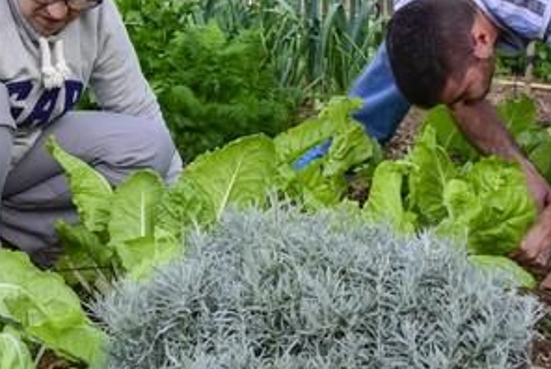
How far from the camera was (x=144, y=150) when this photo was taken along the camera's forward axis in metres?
3.54

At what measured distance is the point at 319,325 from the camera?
201 centimetres

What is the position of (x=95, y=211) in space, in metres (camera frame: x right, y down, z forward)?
(-0.41, 0.06, 2.98)

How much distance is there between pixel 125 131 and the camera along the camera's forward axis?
11.6 feet

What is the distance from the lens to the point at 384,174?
3.21m

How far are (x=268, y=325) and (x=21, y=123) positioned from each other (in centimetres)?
151

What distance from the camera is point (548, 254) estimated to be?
11.2 feet

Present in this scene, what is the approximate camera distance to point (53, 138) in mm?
3218

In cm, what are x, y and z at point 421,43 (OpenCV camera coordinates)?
(35, -34, 313)

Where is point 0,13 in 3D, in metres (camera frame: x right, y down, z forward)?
(-0.67, -0.41, 3.12)

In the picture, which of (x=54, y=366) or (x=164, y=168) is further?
(x=164, y=168)

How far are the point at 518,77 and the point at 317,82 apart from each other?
1.58m

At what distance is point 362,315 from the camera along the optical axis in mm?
2043

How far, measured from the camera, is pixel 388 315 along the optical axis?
2039mm

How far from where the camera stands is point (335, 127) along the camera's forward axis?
11.6 feet

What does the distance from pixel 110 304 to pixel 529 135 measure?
2.22 meters

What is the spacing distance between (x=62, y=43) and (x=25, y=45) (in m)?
0.12

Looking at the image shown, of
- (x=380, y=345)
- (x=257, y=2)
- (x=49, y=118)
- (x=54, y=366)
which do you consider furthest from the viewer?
(x=257, y=2)

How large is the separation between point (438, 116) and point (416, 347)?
1.93 m

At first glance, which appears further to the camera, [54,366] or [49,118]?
[49,118]

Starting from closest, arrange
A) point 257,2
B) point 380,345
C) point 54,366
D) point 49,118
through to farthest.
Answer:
point 380,345
point 54,366
point 49,118
point 257,2

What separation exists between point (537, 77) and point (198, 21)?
2134 mm
